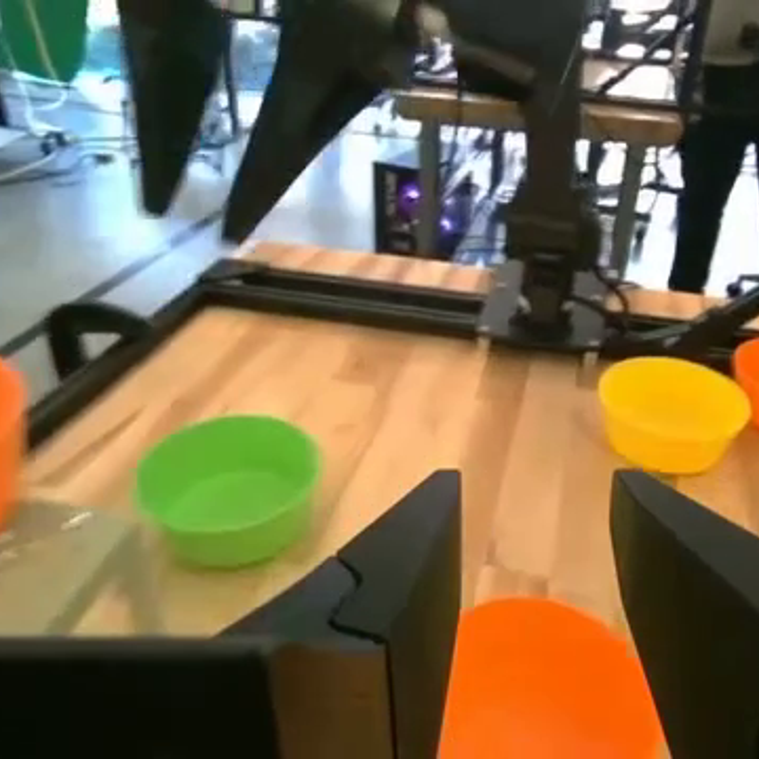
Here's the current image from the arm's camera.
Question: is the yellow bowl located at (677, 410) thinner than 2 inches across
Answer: no

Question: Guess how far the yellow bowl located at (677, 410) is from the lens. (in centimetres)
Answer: 60.7

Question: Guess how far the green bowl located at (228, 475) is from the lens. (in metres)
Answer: 0.510

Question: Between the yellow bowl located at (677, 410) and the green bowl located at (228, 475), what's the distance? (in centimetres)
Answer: 37.9

